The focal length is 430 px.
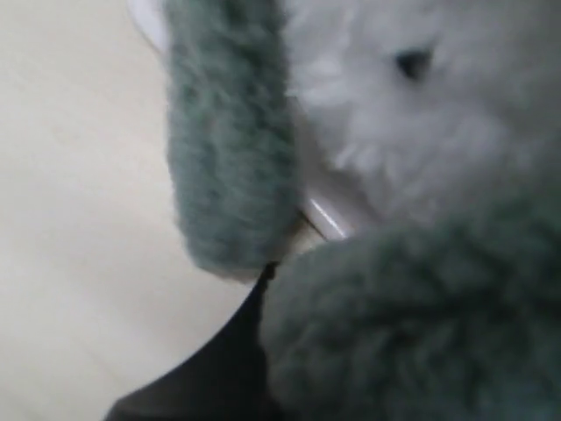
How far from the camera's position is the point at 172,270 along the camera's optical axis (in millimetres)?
139

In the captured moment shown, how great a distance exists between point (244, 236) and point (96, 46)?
0.092 metres

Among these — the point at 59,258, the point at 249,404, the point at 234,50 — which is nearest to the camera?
the point at 249,404

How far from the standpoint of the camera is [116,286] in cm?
14.1

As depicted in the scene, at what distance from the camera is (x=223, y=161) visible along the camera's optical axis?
0.124 meters

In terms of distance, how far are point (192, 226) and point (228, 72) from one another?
0.156ft

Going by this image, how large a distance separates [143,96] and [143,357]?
0.284ft

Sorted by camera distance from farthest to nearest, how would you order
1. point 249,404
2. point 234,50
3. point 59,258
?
point 59,258, point 234,50, point 249,404

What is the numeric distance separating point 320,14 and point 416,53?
0.031 m

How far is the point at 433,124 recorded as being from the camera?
0.404ft

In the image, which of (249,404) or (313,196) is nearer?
(249,404)

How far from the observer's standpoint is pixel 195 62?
12.3cm

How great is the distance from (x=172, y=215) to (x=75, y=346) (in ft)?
0.168

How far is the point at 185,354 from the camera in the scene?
13.3 cm

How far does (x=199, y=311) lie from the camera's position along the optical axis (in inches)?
5.32

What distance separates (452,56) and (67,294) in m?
0.139

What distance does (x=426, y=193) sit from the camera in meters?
0.121

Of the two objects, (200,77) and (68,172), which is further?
(68,172)

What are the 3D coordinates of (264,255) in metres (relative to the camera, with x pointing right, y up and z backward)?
(-0.005, -0.019, -0.128)

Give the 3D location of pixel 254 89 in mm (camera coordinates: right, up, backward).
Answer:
(-7, 29, -121)

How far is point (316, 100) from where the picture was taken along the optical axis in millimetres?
131

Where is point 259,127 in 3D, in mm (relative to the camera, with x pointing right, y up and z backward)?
(-6, 18, -122)

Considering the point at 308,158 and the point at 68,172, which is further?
the point at 68,172
